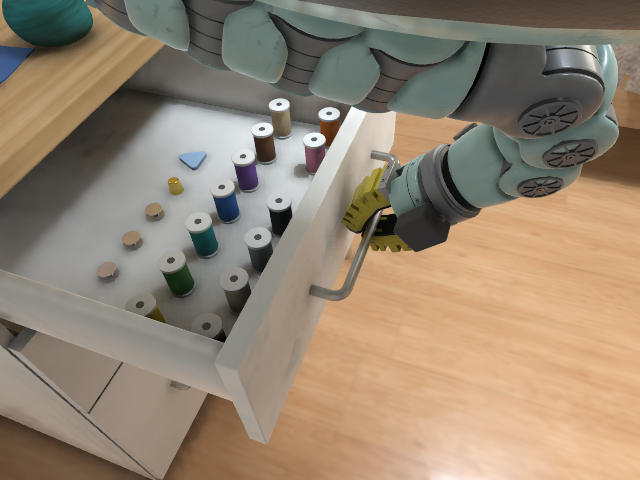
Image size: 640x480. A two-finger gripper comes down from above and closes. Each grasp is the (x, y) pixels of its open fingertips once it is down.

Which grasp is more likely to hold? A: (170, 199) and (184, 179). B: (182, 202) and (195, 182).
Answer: A

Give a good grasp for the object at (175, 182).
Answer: [[162, 194], [191, 184]]

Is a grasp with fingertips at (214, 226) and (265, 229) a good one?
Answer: No

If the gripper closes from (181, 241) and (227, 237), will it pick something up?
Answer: Yes

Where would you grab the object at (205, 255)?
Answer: [[182, 247], [225, 232]]

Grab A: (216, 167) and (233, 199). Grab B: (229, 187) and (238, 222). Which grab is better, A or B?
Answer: B

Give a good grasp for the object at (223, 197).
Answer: [[206, 211], [247, 200]]

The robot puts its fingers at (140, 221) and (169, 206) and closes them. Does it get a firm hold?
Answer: Yes

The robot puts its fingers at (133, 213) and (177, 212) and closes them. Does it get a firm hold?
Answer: Yes

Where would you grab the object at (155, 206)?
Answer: [[138, 220], [171, 208]]

